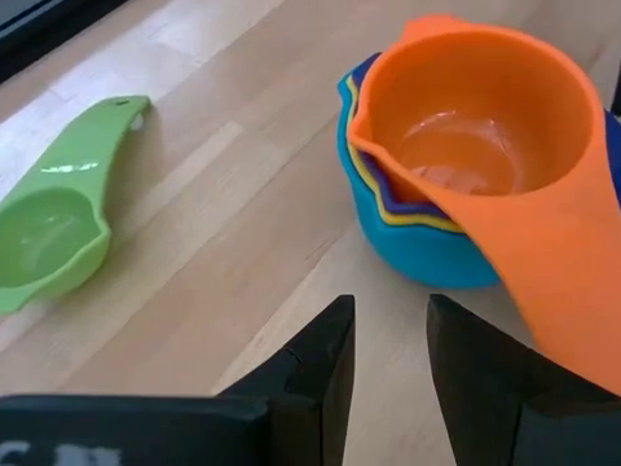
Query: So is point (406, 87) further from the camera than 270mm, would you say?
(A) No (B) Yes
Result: A
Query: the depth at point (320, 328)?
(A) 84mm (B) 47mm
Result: A
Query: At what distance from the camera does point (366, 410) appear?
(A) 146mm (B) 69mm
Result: A
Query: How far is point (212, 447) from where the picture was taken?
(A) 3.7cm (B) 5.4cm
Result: A
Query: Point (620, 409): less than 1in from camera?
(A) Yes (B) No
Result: B
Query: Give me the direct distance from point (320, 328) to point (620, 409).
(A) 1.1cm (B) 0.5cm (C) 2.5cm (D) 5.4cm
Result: D
